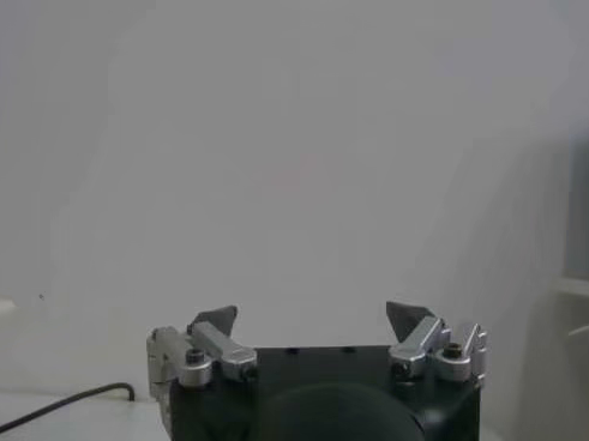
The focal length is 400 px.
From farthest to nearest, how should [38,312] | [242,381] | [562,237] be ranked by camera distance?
[562,237], [38,312], [242,381]

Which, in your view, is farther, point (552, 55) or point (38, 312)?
point (552, 55)

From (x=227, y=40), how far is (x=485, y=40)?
1.369 feet

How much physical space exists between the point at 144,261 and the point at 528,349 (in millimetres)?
631

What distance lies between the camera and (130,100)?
58.8cm

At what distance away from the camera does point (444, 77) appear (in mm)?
635

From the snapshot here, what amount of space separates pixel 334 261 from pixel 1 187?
495mm

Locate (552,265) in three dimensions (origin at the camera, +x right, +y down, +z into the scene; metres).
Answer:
(0.432, 0.075, 0.647)

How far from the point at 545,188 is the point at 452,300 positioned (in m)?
0.246

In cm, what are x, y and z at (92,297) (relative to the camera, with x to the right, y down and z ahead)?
(-29.5, 11.3, 58.0)

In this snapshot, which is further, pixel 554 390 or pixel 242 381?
pixel 554 390

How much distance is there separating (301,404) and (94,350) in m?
0.566

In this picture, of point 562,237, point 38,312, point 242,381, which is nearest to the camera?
point 242,381

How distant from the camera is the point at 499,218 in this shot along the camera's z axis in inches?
25.20

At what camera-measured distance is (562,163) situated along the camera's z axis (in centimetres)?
65.3

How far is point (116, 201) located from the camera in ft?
1.915

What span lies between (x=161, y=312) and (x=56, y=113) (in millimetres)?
326

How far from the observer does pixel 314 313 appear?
0.607m

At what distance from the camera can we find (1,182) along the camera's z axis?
0.570 m

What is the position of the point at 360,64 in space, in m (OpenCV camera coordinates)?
(0.104, -0.245, 0.621)

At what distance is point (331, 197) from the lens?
0.613 meters

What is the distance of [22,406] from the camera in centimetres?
51.6
